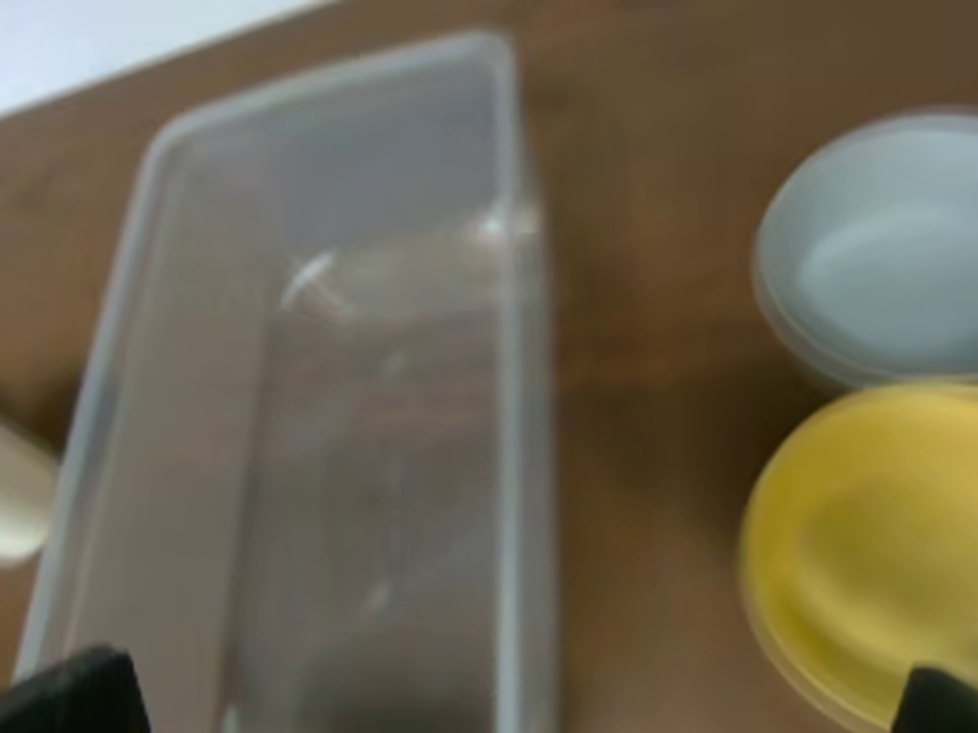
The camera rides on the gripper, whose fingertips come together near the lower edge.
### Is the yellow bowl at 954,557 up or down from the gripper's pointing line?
down

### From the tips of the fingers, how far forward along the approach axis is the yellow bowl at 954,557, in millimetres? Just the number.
173

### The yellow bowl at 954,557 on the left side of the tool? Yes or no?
no

